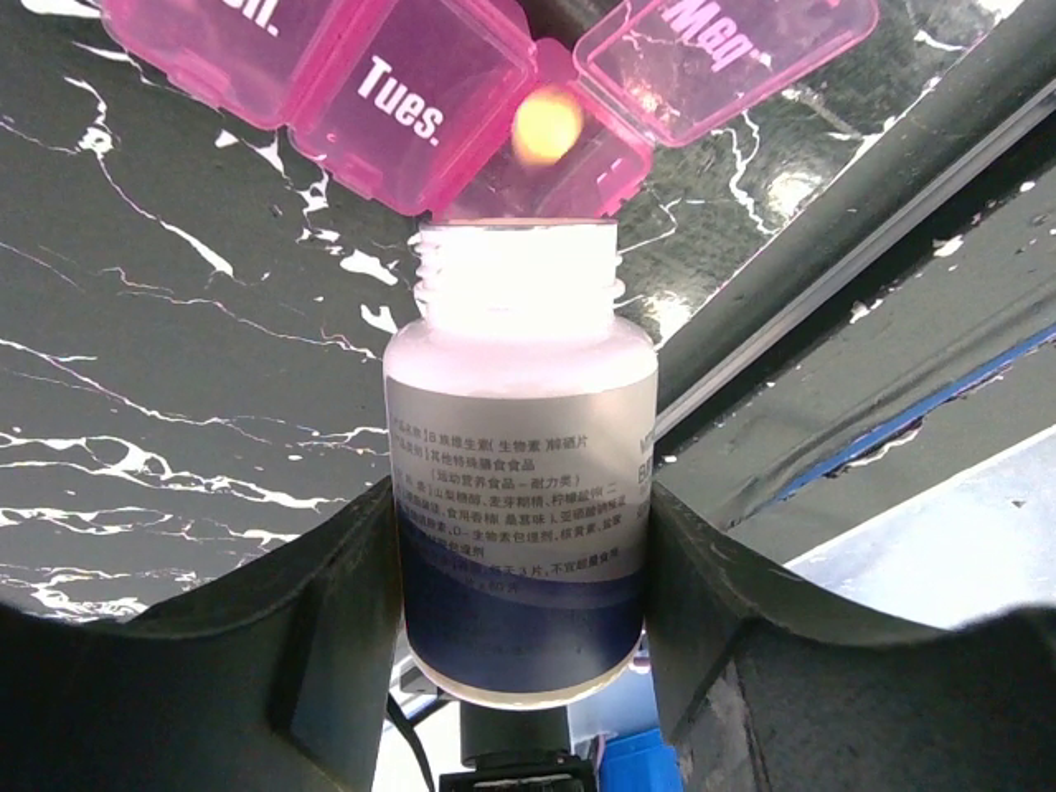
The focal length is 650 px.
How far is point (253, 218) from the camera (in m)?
0.147
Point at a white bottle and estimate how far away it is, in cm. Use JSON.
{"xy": [522, 388], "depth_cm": 9.8}
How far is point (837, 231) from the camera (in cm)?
18.5
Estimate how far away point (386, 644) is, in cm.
11.9
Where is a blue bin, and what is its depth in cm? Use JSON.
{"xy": [639, 763], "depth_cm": 64.2}
